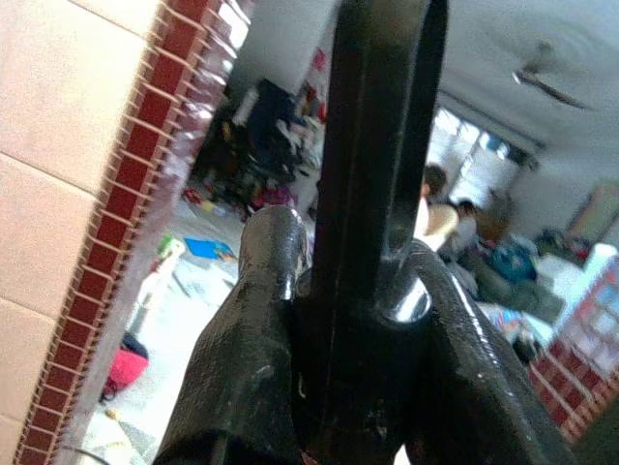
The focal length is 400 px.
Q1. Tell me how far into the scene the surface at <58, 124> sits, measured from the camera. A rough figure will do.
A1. Approximately 51 cm

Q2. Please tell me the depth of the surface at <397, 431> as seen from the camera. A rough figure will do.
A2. Approximately 6 cm

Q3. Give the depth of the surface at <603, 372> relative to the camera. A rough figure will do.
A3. Approximately 71 cm

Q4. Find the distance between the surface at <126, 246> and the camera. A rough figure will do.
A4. Approximately 55 cm

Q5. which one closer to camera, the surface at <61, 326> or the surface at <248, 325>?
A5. The surface at <248, 325>

